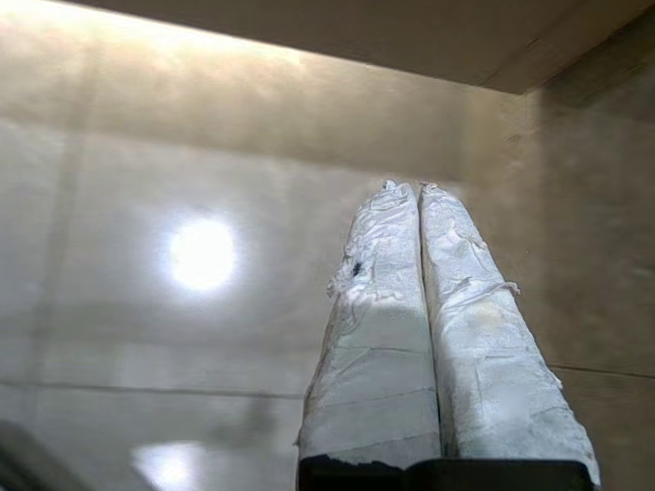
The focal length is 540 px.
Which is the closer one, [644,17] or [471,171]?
[644,17]

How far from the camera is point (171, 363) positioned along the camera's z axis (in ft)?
2.266

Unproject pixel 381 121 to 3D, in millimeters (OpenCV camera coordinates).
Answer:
(84, -189, 816)

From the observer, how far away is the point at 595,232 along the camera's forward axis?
1.752ft

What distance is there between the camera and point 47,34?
0.728m

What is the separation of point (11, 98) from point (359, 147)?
0.458 meters

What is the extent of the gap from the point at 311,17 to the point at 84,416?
0.523m

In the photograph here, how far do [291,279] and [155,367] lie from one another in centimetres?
20.2

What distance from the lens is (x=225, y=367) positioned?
0.705m

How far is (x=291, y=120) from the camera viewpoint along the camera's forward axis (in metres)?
0.780

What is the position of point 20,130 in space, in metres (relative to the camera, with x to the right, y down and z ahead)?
(-0.382, -0.145, 0.700)

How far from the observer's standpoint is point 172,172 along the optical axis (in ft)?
2.399

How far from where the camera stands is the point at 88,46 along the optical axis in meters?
0.737

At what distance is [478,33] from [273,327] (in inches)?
17.33

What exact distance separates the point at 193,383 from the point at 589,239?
0.499 meters

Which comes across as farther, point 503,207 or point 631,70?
point 503,207

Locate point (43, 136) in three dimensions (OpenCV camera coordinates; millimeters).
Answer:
(-356, -138, 705)

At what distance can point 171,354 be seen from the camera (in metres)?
0.692

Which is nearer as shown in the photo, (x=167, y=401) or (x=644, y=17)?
(x=644, y=17)

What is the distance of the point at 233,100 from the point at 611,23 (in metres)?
0.488

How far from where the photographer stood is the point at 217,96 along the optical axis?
2.498 ft
